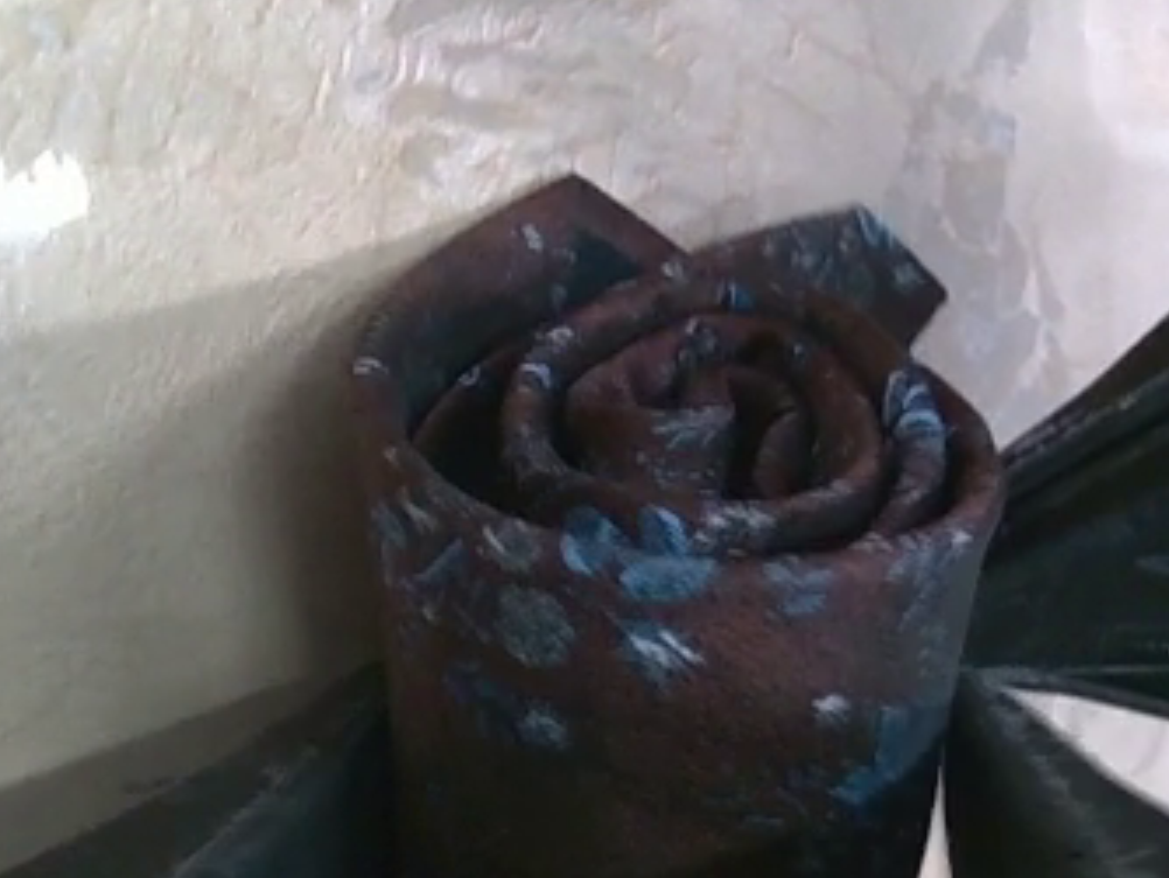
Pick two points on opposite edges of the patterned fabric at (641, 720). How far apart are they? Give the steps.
Actual span ≈ 5.1 cm
Edge pixels: (397, 745), (954, 690)
Span in the image = sqrt((954 - 397)^2 + (745 - 690)^2) = 560 px
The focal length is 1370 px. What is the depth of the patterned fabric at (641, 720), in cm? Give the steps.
Depth = focal length * actual span / span in the image = 1370 * 5.1 / 560 = 12.5 cm
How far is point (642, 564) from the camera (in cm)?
10.3
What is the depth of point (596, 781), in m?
0.112
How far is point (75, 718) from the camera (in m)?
0.122
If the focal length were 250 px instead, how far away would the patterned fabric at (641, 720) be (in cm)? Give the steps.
Depth = focal length * actual span / span in the image = 250 * 5.1 / 560 = 2.3 cm
